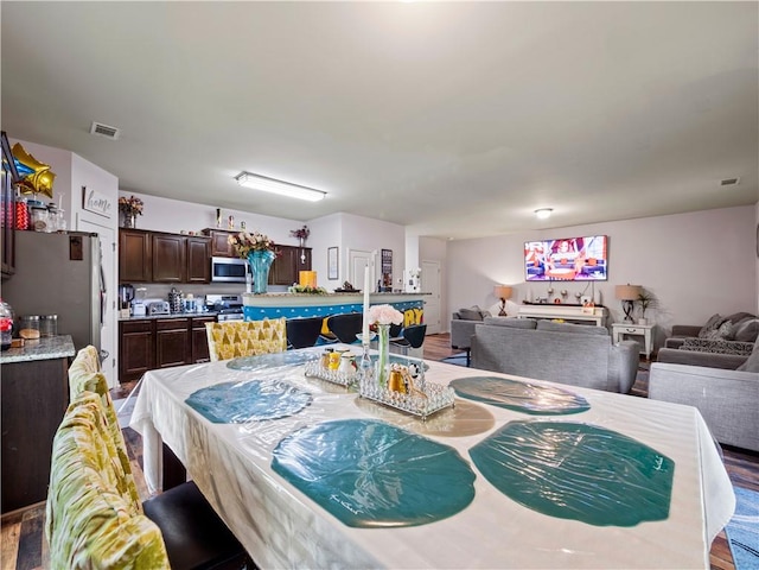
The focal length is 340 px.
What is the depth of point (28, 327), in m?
2.28
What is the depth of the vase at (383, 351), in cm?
135.9
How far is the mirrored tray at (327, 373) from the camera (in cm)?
155.6
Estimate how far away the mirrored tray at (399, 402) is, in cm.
122.7
